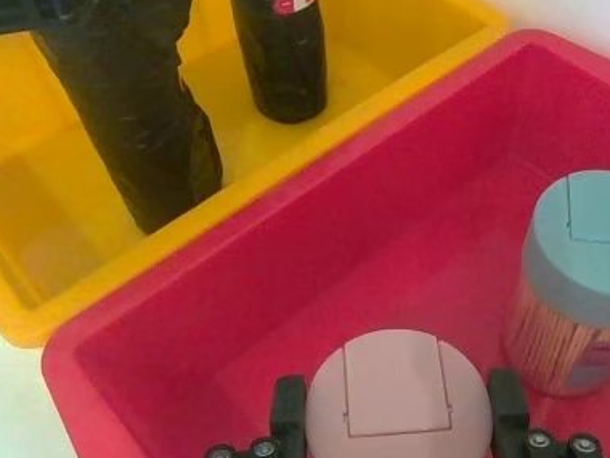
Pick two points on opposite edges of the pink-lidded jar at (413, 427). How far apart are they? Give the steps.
Physical span ~ 4.6 cm
Opposite edges: (307, 427), (492, 427)
Span in the image = 492 - 307 = 185 px
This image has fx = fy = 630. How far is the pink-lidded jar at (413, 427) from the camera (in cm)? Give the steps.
Distance = focal length * physical span / span in the image = 630 * 4.6 / 185 = 15.7 cm
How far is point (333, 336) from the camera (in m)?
0.263
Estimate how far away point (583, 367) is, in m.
0.216
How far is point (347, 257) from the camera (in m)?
0.268
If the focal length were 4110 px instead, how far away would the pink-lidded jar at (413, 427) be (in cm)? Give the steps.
Distance = focal length * physical span / span in the image = 4110 * 4.6 / 185 = 102.2 cm
